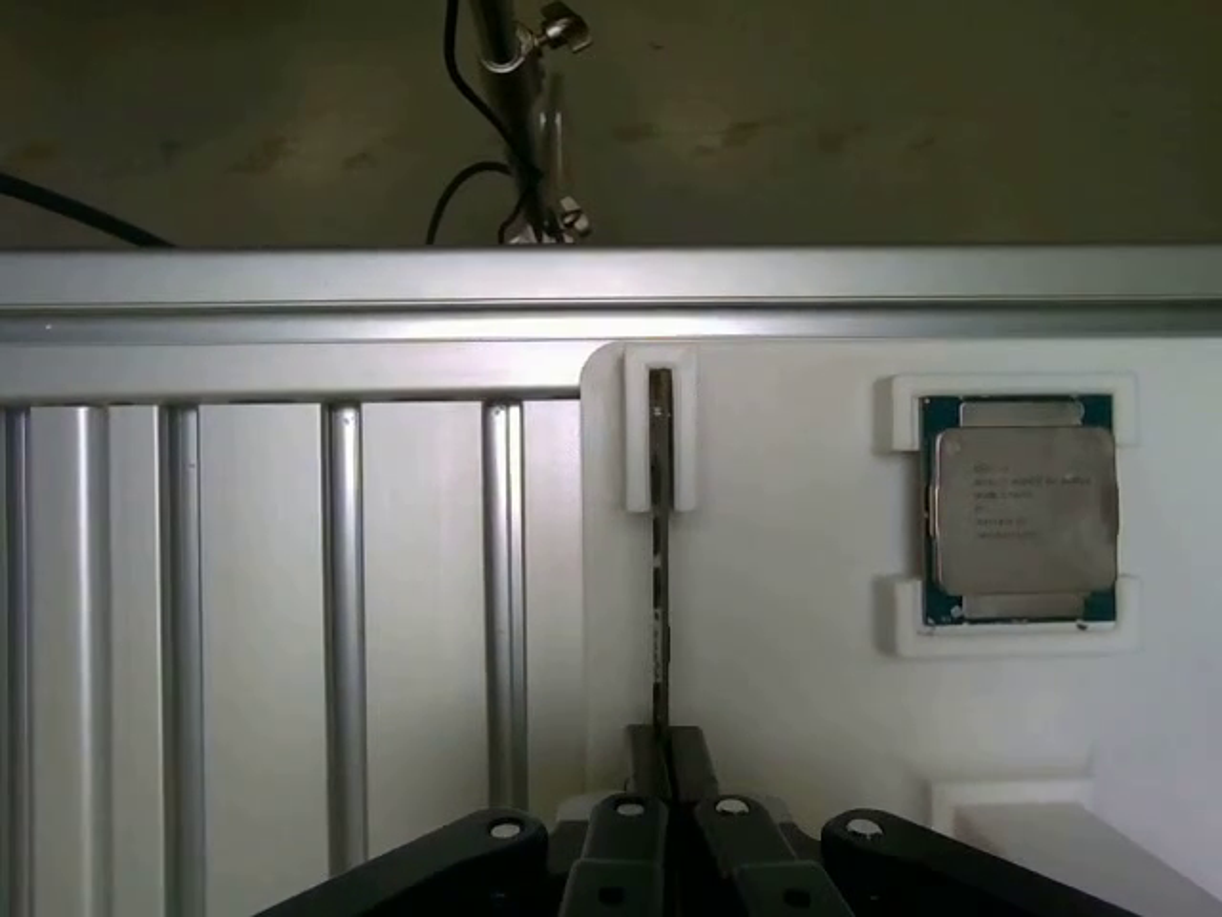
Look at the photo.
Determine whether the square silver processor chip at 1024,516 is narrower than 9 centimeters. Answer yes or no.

Yes

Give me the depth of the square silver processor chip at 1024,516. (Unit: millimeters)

The depth is 168 millimeters.

